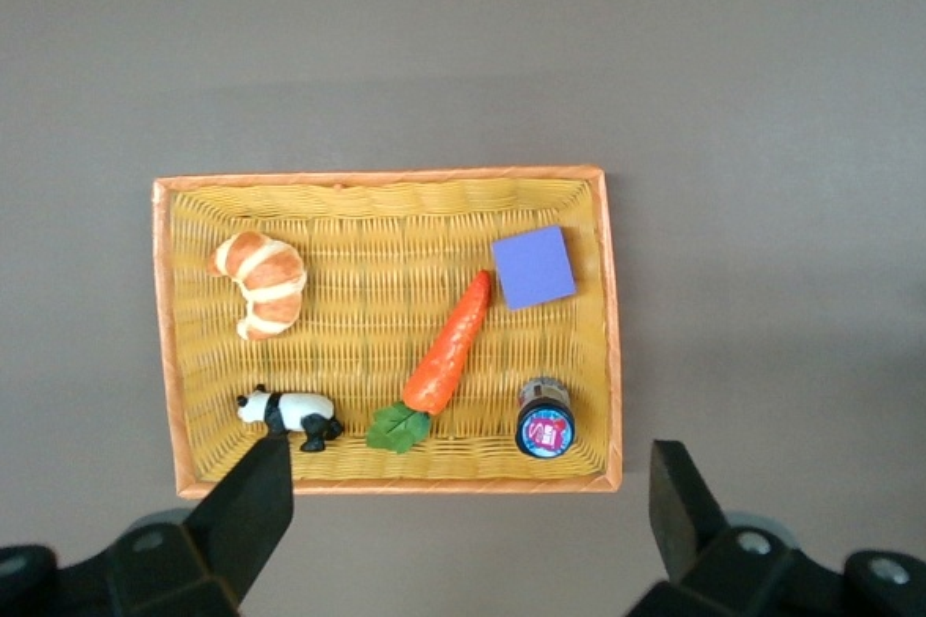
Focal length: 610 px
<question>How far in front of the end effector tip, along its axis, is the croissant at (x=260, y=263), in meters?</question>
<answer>0.377 m.</answer>
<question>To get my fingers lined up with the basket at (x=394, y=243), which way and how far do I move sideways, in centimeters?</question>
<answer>Left 10.0 cm.</answer>
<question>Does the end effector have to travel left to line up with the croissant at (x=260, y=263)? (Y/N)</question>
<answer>Y.</answer>
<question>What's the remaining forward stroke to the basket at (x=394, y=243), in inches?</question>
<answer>16.7 in.</answer>
